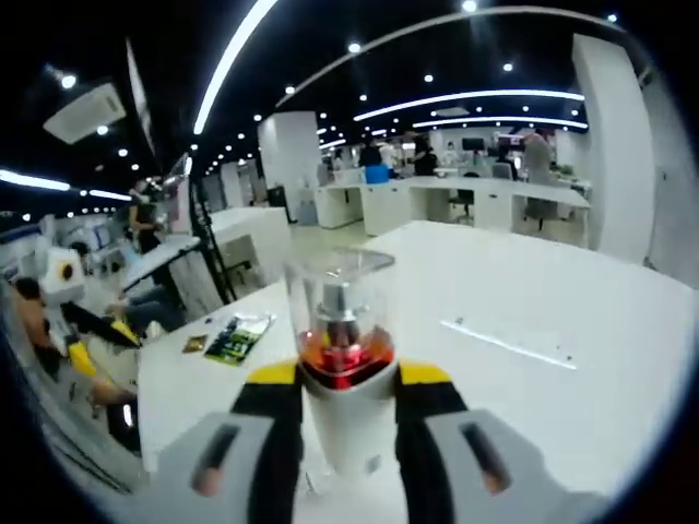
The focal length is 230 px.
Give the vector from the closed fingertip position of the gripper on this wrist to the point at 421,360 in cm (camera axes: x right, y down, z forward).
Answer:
(9.6, 9.7, 18.3)

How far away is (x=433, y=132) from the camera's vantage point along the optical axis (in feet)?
17.11

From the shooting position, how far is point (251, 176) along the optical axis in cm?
508.1

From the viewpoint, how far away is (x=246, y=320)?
47.5cm

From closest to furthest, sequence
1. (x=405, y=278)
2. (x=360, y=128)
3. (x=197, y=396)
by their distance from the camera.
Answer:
(x=197, y=396) → (x=405, y=278) → (x=360, y=128)

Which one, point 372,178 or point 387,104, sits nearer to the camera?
point 372,178

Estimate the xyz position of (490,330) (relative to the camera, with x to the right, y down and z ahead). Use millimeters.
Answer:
(245, 122, 331)

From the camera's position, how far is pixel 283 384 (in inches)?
3.22

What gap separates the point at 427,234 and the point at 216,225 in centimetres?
201.5

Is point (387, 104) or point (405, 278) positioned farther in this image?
point (387, 104)

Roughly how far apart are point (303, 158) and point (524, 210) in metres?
4.20

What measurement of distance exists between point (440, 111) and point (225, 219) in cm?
581.8

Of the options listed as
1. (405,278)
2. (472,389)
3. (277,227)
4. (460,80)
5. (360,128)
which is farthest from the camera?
(360,128)

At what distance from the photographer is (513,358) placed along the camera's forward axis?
0.26m

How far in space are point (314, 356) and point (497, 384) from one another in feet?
0.96

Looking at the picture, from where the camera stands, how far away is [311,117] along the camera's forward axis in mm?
4326

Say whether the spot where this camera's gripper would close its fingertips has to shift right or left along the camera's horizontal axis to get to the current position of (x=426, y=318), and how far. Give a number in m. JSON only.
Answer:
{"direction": "right", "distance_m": 0.131}

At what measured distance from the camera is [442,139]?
520.6 cm

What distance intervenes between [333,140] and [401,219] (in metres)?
3.69

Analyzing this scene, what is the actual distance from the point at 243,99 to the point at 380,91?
8.948 ft

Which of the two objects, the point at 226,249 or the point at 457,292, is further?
the point at 226,249

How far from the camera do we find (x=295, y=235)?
12.676 feet

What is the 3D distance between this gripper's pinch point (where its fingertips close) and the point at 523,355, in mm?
305

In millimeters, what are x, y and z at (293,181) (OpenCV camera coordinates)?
(-1184, -1634, 4460)

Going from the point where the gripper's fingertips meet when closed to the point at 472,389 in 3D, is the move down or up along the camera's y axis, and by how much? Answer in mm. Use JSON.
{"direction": "down", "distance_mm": 118}

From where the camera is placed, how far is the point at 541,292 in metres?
0.38

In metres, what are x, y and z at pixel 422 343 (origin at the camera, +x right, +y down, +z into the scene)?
(0.118, 0.137, 0.346)
